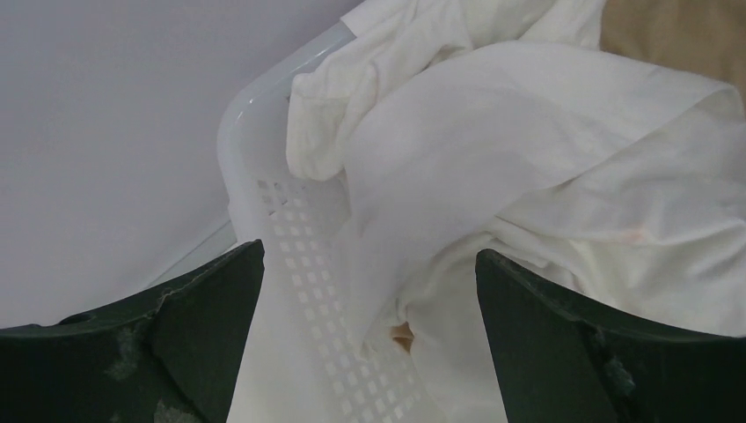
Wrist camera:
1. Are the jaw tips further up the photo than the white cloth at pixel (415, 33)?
no
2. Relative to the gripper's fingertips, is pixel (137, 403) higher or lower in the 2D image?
lower
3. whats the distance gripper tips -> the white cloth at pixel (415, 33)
13.1 cm
